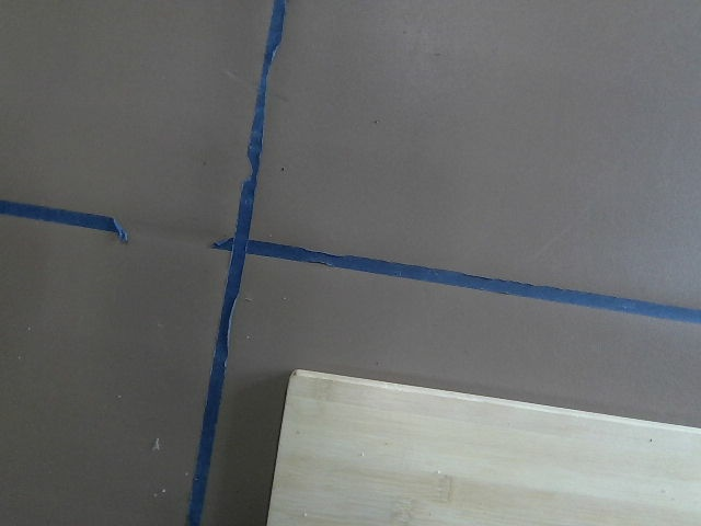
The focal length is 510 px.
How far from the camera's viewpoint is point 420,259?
14.33 inches

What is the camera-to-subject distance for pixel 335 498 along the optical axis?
0.34 m

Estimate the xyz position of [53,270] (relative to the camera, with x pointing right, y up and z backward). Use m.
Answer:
(-0.211, -0.006, -0.357)

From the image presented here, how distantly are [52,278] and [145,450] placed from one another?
0.453 feet

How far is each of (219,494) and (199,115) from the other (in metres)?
0.27

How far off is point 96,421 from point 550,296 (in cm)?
33.5

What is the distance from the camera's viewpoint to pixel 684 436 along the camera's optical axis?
35.4cm

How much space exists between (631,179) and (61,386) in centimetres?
43.4

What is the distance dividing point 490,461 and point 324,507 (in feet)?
0.39

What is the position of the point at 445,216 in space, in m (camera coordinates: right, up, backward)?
(0.067, 0.032, -0.365)

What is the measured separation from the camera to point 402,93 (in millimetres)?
364

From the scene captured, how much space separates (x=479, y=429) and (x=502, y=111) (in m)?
0.23

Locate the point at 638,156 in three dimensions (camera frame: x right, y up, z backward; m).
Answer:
(0.209, 0.077, -0.369)

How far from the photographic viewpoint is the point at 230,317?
359 millimetres

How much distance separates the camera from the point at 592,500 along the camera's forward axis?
0.35 metres

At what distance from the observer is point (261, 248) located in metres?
0.36

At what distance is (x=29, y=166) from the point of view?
0.36 m

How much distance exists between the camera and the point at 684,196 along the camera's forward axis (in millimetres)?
369
